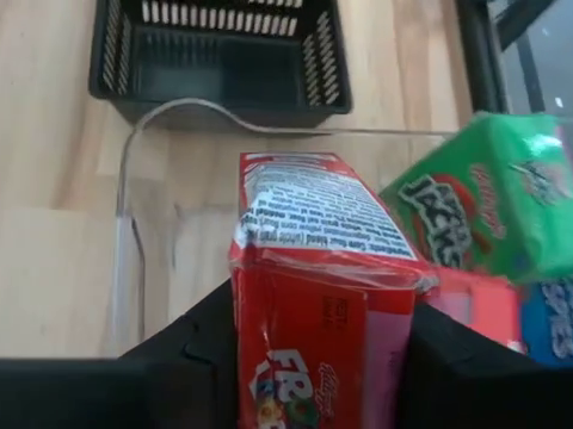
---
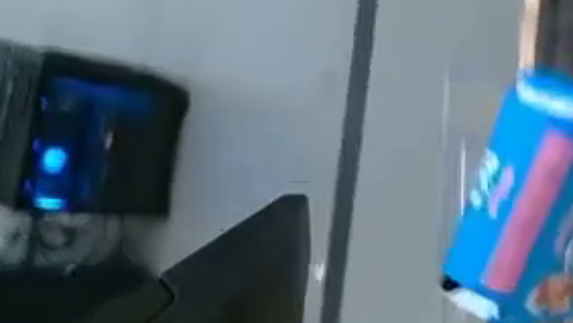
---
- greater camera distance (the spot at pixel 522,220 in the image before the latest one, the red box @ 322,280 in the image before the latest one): spot at pixel 522,220 in the image before the latest one
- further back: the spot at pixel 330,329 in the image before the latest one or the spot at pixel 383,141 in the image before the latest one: spot at pixel 383,141 in the image before the latest one
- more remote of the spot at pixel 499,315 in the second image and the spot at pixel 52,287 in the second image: spot at pixel 52,287 in the second image
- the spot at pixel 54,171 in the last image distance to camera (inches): 85
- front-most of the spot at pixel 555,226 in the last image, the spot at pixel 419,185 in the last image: spot at pixel 555,226 in the last image
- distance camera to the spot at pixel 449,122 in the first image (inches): 13
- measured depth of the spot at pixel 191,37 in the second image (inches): 93
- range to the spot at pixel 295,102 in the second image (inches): 74
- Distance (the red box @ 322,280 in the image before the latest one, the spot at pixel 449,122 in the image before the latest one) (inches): 12
